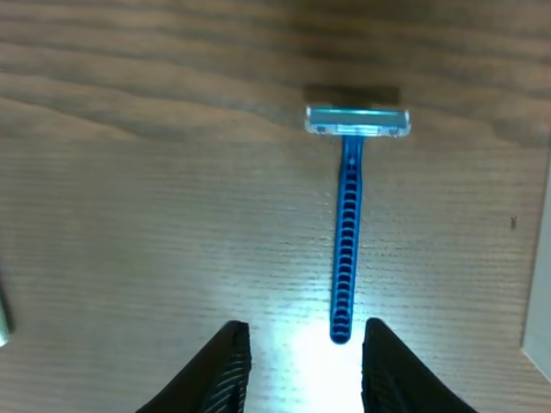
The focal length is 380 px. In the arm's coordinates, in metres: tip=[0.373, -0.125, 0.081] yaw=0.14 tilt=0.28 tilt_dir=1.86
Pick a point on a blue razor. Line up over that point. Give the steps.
Blue razor: at (351, 123)
Spot straight below the gripper: (302, 240)
Gap right in the image ≈ 0.020 m
Gap up in the image ≈ 0.056 m
Image right, in the arm's axes = (cos(yaw), sin(yaw)) = (cos(0.14), sin(0.14)) = (0.990, 0.140)
Image up, in the arm's axes = (-sin(yaw), cos(yaw)) = (-0.140, 0.990)
Move = gap right × image right + gap up × image up = 0.020 × (0.990, 0.140) + 0.056 × (-0.140, 0.990) = (0.012, 0.058) m
New position = tip + move = (0.373, -0.125) + (0.012, 0.058) = (0.385, -0.067) m
Length of the move = √(0.012² + 0.058²) = 0.059 m
Lined up to begin with (within 0.02 m)? 0.059 ≥ 0.02, so no
